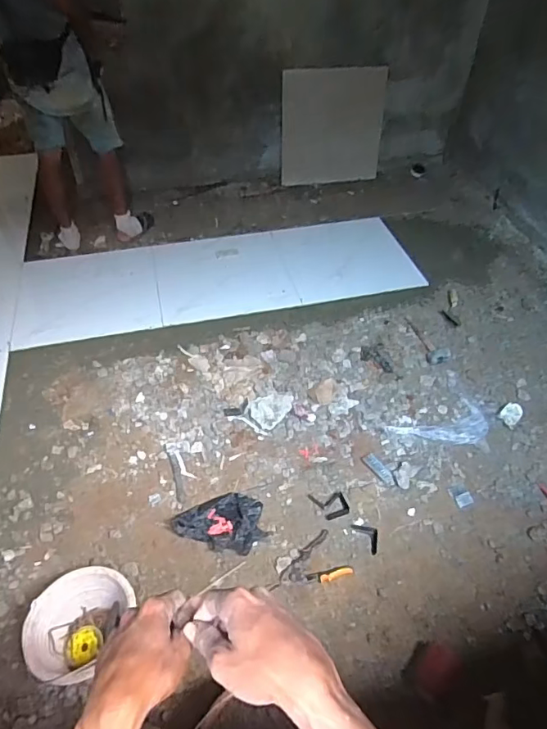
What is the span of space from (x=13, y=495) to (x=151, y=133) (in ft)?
5.99

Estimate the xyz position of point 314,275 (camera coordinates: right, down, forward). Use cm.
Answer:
(18.0, -38.7, 218.3)

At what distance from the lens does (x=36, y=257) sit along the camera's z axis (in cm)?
233.7

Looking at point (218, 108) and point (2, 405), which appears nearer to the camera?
point (2, 405)

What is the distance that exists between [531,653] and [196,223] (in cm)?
217.1

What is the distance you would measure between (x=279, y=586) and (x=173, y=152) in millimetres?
2130

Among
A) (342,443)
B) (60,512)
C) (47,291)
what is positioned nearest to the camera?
(60,512)

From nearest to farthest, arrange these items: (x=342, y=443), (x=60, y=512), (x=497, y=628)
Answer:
(x=497, y=628), (x=60, y=512), (x=342, y=443)

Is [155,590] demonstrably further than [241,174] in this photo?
No

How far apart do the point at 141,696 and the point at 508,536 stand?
1.38 meters

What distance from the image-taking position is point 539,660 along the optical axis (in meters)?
1.17

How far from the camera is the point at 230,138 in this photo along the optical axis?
258.7 cm

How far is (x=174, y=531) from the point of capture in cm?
148.1

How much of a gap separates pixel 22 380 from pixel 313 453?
107.2cm

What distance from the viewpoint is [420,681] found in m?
1.23

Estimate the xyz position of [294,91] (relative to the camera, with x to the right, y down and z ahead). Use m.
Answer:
(0.104, -1.366, 2.507)

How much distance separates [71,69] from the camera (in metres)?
1.87

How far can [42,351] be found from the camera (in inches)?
75.00

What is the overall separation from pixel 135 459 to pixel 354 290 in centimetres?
112.7

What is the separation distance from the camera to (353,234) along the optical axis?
7.371 feet

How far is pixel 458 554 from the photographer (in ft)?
4.81

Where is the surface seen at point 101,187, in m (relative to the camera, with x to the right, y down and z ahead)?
(-0.759, -0.778, 2.208)

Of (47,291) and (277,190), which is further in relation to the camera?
(277,190)
